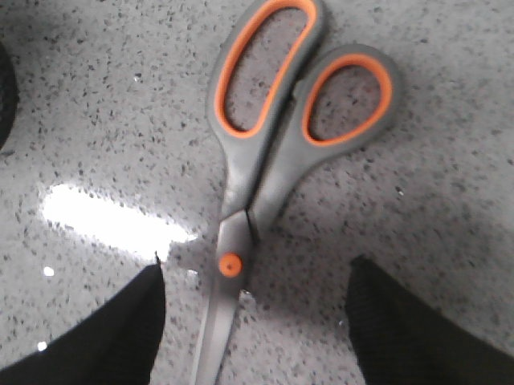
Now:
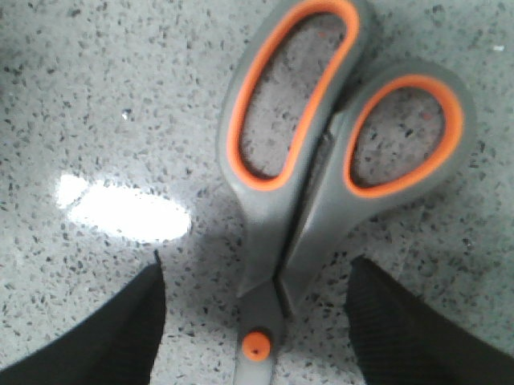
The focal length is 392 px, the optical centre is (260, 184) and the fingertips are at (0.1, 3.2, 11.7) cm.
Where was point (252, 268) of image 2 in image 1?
[230, 200]
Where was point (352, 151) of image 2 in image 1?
[310, 111]
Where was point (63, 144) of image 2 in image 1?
[85, 99]
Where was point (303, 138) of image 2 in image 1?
[273, 97]
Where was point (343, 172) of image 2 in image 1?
[302, 125]
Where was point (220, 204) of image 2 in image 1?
[206, 152]
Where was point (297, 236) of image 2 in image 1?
[265, 176]
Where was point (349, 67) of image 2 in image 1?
[308, 46]
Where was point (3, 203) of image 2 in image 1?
[32, 143]
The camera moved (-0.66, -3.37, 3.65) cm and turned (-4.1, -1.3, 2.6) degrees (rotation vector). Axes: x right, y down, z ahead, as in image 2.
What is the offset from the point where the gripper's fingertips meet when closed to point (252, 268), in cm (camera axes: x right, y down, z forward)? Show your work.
Match in image 1: (230, 200)
Lens distortion: small
With the camera's turn undone = (230, 200) rotated by (4.1, 1.3, -2.6) degrees = (239, 173)
Parallax in y = 173 - 268 = -95 px
Pixels from centre = 173 - 184 = -11 px
Depth = (focal length * move down - pixels from centre * move ahead) / parallax = (392 * (-3.37) - (-11) * 3.65) / (-95) = (-1321.04 - (-40.15)) / (-95) = -1280.89 / (-95) = 13.5 cm
Right of the camera = (x - centre x) * depth / focal length = (252 - 260) * 13.5 / 392 = -0.3 cm
Down from the camera = (y - centre y) * depth / focal length = (268 - 184) * 13.5 / 392 = 2.9 cm
From the fingertips = (right, down, depth) - fingertips = (-0.3, 2.9, 13.5) - (0.1, 3.2, 11.7) = (-0.4, -0.3, 1.8) cm
Would the fingertips close on that exact spot? no
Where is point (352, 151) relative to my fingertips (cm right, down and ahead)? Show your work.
Match in image 1: (310, 111)
Lens distortion: small
With the camera's turn undone = (310, 111) rotated by (4.1, 1.3, -2.6) degrees = (316, 79)
Parallax in y = 79 - 151 = -72 px
Pixels from centre = 79 - 184 = -105 px
Depth = (focal length * move down - pixels from centre * move ahead) / parallax = (392 * (-3.37) - (-105) * 3.65) / (-72) = (-1321.04 - (-383.25)) / (-72) = -937.79 / (-72) = 13.0 cm
Right of the camera = (x - centre x) * depth / focal length = (352 - 260) * 13.0 / 392 = 3.1 cm
Down from the camera = (y - centre y) * depth / focal length = (151 - 184) * 13.0 / 392 = -1.1 cm
From the fingertips = (right, down, depth) - fingertips = (3.1, -1.1, 13.0) - (0.1, 3.2, 11.7) = (3.0, -4.3, 1.3) cm
Would the fingertips close on that exact spot? no
